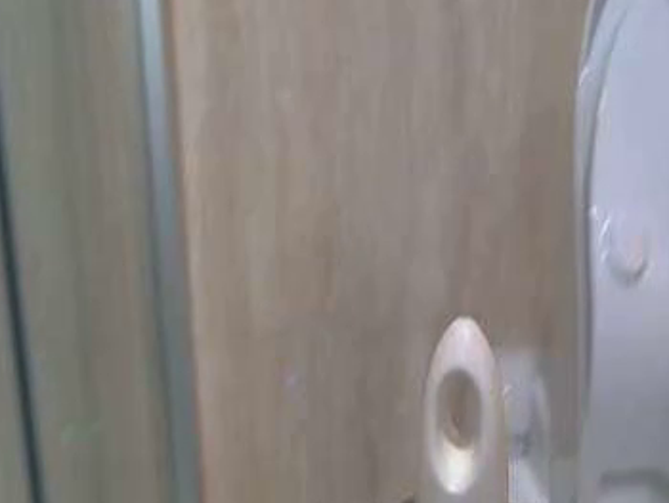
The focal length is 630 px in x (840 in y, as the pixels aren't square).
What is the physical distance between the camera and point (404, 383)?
767 mm

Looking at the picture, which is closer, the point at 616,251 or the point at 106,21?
the point at 616,251

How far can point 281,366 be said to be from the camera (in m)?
0.760

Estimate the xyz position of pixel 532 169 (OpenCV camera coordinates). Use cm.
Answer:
(25.2, -7.9, 77.6)

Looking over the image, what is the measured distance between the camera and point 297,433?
0.761 meters

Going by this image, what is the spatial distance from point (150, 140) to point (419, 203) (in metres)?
0.313

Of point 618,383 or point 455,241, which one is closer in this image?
point 618,383

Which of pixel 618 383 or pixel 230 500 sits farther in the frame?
pixel 230 500

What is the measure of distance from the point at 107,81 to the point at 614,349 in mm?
580

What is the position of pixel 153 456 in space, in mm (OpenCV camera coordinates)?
(-208, 181, 755)

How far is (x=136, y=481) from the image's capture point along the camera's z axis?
0.755m

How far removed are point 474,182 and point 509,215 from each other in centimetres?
5.7

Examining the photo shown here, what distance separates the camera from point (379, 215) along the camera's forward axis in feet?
2.510

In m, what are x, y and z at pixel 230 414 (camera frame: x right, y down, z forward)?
(-0.121, 0.146, 0.759)

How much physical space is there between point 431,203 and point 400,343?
0.441ft

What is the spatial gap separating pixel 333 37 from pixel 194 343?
315 mm

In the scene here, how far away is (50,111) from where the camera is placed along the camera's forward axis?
67.0 cm

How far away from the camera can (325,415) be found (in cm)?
76.2

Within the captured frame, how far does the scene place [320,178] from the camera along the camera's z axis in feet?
2.506

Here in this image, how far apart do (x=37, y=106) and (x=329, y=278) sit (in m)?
0.318

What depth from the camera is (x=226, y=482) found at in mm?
758
